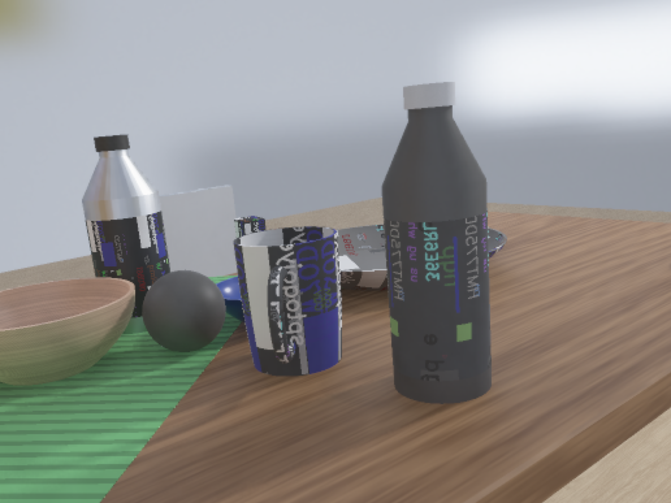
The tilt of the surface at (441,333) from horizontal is 90 deg.
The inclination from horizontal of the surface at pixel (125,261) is 90 deg.
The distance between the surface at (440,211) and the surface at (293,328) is 5.4in.
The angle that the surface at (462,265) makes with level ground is 90 deg.
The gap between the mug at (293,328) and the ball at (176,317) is 1.2in.
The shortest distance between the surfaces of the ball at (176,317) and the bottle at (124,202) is 1.8in.
